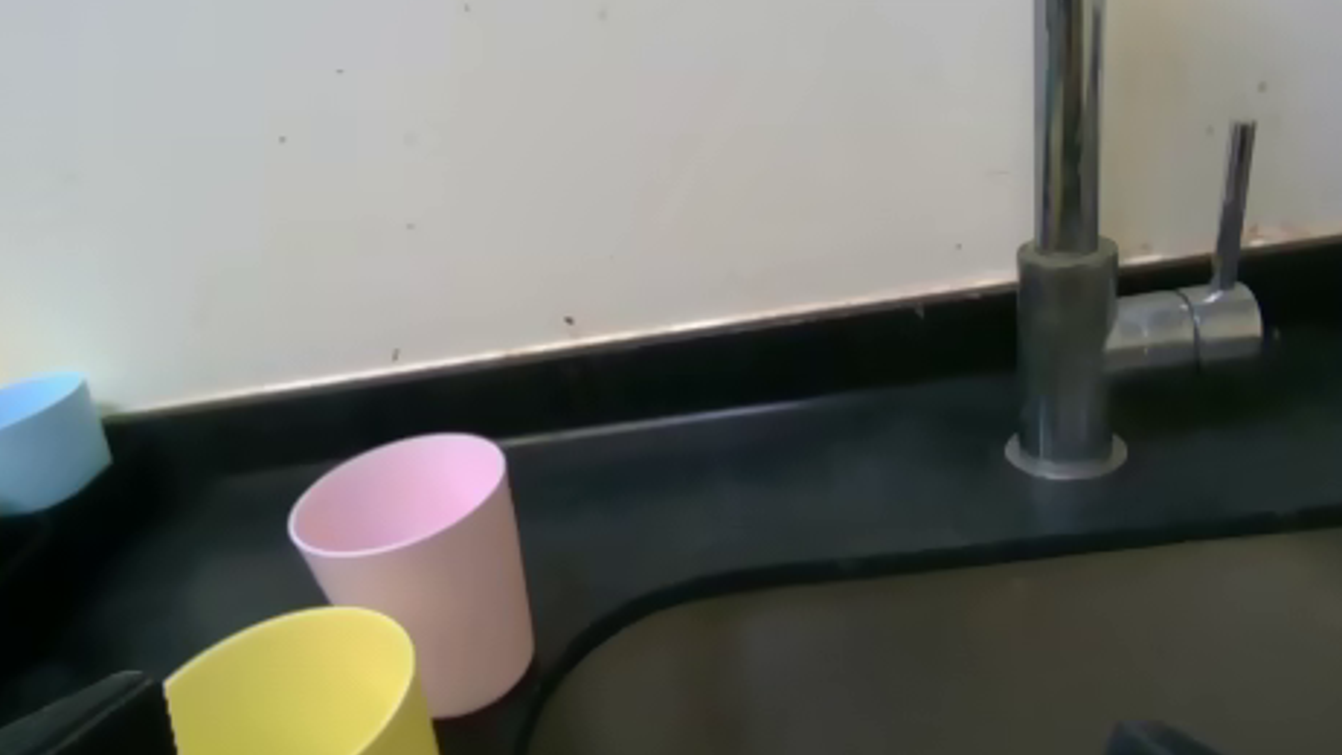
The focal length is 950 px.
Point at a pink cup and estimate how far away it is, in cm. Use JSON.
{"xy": [434, 585], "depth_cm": 31.2}
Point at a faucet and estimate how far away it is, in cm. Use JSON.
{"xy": [1090, 335], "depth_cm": 37.9}
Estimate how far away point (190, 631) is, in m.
0.429
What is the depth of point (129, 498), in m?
0.519
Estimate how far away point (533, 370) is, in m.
0.512
